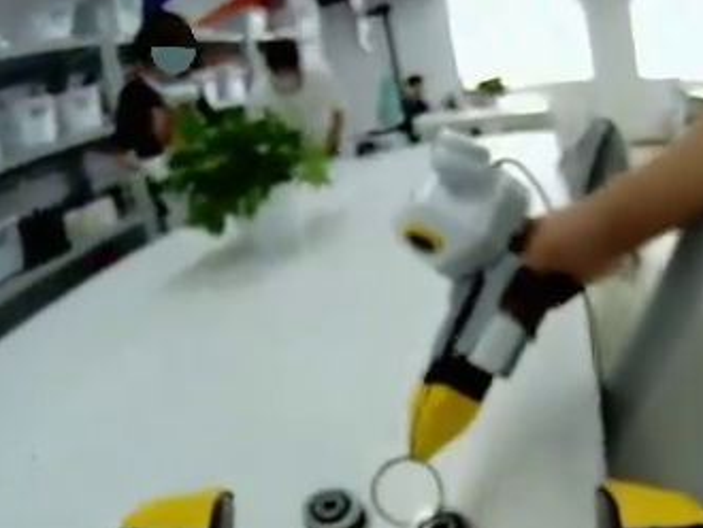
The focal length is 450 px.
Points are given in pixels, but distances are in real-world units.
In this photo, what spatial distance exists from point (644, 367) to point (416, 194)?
0.227 metres

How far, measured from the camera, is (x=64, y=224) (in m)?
2.119

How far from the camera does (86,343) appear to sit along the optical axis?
696 mm

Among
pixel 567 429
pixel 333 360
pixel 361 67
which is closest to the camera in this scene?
pixel 567 429

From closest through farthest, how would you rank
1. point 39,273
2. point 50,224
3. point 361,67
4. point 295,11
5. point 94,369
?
point 94,369 → point 39,273 → point 50,224 → point 295,11 → point 361,67

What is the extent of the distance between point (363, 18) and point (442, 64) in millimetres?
3336

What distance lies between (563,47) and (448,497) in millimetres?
5276

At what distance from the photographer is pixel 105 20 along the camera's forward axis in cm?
213.4

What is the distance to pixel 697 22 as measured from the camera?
3429mm

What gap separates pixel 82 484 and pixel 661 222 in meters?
0.560

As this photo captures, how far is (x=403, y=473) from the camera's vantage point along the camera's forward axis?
0.316 meters

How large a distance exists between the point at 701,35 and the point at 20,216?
6234 millimetres

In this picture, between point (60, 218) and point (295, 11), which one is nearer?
point (60, 218)

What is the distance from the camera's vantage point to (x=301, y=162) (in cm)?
86.4

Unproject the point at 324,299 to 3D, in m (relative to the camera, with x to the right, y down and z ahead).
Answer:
(-0.038, 0.050, 0.647)

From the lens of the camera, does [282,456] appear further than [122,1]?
No

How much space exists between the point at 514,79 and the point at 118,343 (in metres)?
5.066

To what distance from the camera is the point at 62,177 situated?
244.9 centimetres

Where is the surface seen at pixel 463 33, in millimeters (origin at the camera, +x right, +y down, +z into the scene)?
(1230, -2714, 4695)

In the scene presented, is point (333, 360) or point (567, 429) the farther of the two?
point (333, 360)

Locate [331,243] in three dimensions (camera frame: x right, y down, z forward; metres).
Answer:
(-0.040, -0.039, 0.884)

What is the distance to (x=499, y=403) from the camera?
0.362 m

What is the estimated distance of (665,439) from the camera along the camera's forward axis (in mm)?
241
